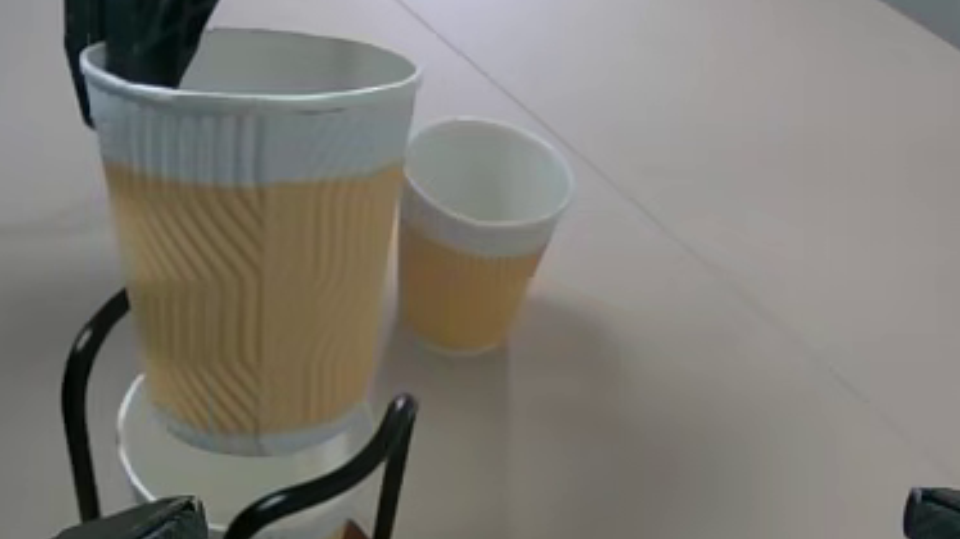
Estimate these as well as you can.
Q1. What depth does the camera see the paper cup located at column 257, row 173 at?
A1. It's roughly 20.1 cm from the lens.

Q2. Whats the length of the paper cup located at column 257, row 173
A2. Somewhere around 10.2 cm.

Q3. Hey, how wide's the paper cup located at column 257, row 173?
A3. Looks like 6.0 cm.

